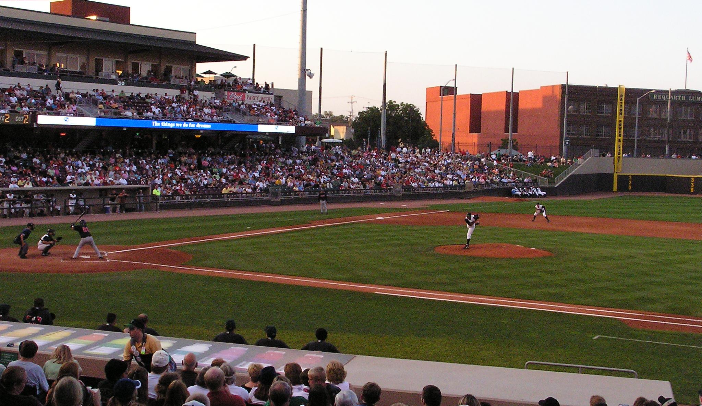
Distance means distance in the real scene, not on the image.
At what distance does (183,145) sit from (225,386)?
3984cm

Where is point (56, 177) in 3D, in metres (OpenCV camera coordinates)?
(-14.60, -1.25, 32.66)

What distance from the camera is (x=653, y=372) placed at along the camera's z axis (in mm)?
10641

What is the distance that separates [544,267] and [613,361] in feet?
31.5

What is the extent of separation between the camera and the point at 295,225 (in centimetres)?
3059

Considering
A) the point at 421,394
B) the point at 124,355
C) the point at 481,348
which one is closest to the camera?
the point at 421,394

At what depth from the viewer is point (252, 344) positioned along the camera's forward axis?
11.3 m

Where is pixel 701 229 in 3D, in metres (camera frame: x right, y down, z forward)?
(17.73, 1.34, 33.38)

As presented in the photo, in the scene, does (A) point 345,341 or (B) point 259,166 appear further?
(B) point 259,166

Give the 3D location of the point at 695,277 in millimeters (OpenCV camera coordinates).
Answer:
(10151, 2188, 19453)

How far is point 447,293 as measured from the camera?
16.8 m

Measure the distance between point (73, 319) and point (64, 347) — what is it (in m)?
6.80

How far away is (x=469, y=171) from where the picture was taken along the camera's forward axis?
186 feet

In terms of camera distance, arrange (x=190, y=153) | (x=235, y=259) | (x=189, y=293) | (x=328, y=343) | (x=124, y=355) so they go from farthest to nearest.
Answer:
(x=190, y=153) > (x=235, y=259) > (x=189, y=293) > (x=328, y=343) > (x=124, y=355)

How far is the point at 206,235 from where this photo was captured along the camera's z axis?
27.2m

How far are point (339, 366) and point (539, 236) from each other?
76.8 ft

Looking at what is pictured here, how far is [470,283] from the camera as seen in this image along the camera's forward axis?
1809 cm

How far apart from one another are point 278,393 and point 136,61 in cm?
4472

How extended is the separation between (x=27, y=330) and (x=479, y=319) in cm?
877

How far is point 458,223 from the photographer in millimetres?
33594

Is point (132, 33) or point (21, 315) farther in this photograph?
point (132, 33)

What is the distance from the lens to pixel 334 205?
140 ft

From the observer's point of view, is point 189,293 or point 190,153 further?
point 190,153
